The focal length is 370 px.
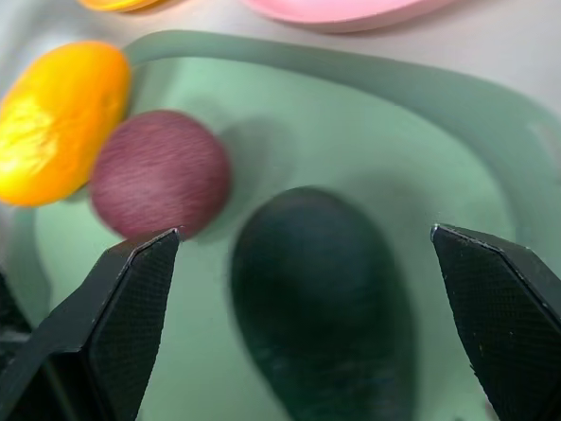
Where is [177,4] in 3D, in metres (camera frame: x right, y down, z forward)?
(-0.075, -0.151, 0.268)

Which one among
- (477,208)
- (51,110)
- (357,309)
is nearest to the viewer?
(357,309)

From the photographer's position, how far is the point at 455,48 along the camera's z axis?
0.161m

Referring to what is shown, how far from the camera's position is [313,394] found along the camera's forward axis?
0.101 m

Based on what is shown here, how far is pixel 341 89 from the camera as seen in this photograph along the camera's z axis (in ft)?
0.582

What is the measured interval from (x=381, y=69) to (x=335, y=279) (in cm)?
11.3

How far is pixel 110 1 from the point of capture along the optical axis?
0.293m

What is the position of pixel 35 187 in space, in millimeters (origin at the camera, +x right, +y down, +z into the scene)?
(-140, -13, 207)

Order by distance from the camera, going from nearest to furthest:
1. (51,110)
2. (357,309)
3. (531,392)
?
1. (531,392)
2. (357,309)
3. (51,110)

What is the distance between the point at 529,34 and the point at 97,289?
7.06 inches

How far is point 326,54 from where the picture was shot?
0.618 ft

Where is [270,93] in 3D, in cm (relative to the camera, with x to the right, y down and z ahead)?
(-0.6, -6.2, 19.6)

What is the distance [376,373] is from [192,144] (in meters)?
0.114

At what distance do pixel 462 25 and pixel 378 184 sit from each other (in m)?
0.079

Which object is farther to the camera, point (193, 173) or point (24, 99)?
point (24, 99)

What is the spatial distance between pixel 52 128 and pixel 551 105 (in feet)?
0.770

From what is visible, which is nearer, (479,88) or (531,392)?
(531,392)

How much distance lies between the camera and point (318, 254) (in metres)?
0.101

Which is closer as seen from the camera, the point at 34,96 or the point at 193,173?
the point at 193,173

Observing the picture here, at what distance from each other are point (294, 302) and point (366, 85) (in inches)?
4.47

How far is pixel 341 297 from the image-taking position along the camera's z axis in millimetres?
101

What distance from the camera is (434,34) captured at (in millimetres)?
165

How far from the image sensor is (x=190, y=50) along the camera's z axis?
0.780ft
